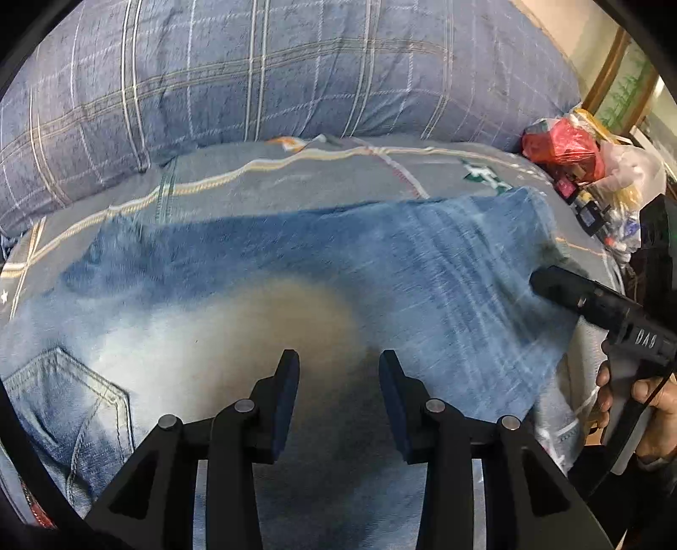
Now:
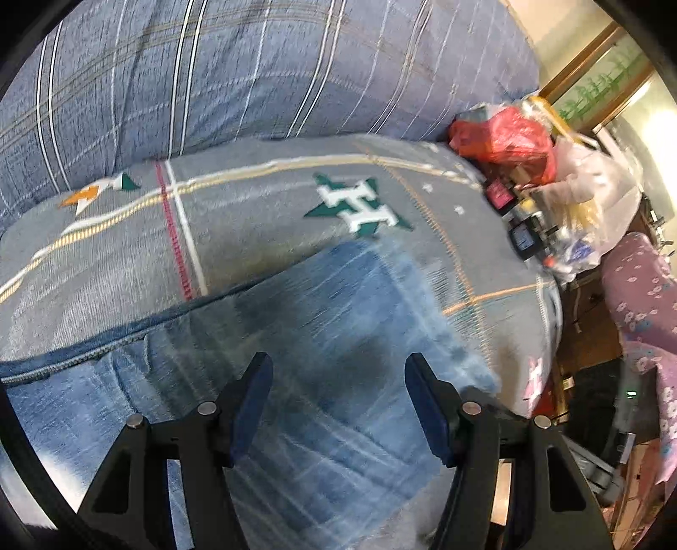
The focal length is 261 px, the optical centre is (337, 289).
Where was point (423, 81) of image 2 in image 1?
[501, 102]
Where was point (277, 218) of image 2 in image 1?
[453, 176]
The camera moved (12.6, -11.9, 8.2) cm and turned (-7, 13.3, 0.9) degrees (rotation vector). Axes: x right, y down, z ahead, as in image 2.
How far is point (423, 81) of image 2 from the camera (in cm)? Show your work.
In image 1: (501, 102)
Lens distortion: too large to triangulate
Depth: about 33.8 cm
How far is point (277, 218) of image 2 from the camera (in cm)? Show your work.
In image 1: (453, 176)
Lens distortion: too large to triangulate
Depth: about 20.6 cm
